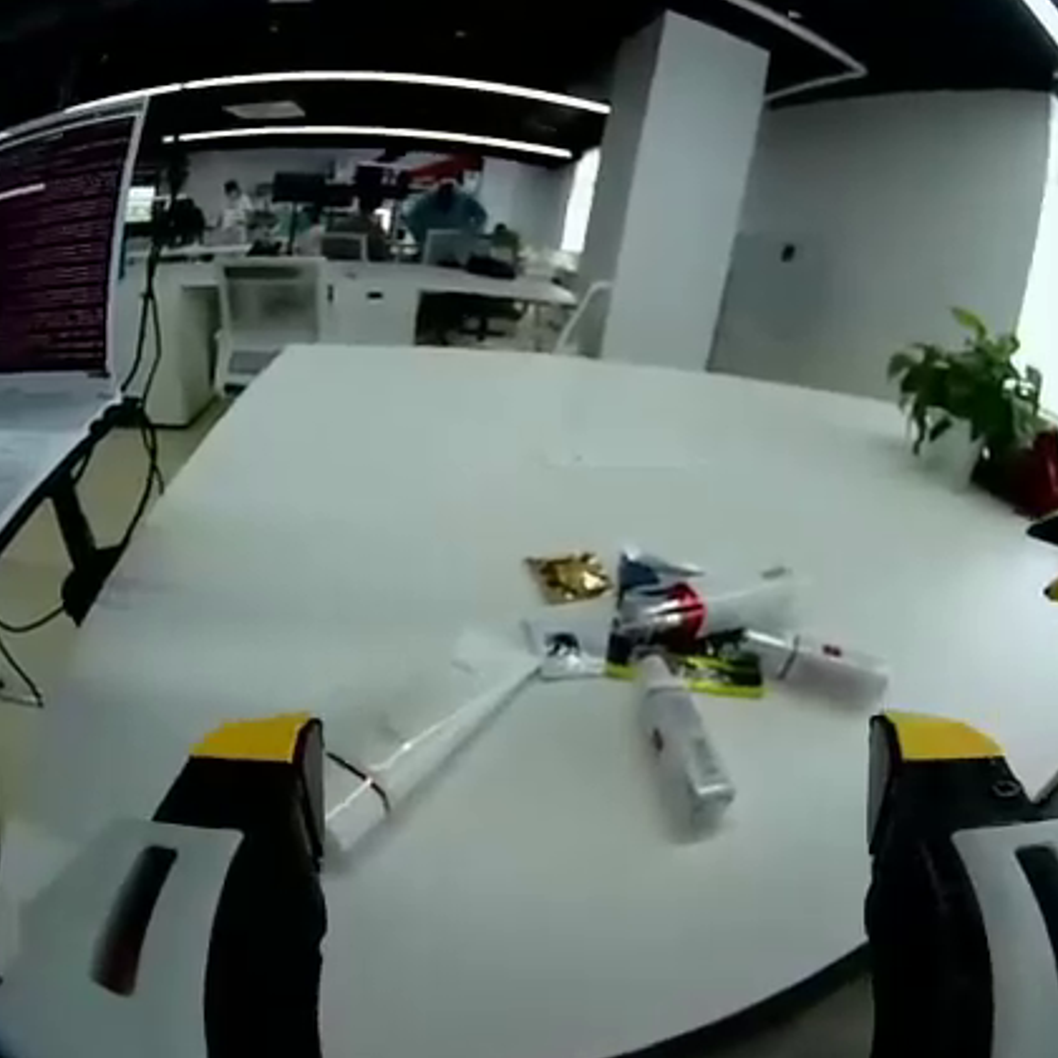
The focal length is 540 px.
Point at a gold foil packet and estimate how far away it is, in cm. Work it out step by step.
Location: (573, 575)
Edges: (536, 581), (609, 574)
Size in the image = √((609 - 536)² + (581 - 574)²) = 73 px
Real size ≈ 6.4 cm
Distance from the camera = focal length × real size / size in the image = 540 × 6.4 / 73 = 47.3 cm
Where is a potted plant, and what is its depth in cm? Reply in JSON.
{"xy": [971, 404], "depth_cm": 86.2}
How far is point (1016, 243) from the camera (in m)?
1.823
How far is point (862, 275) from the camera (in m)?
2.761
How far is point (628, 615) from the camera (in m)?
0.373
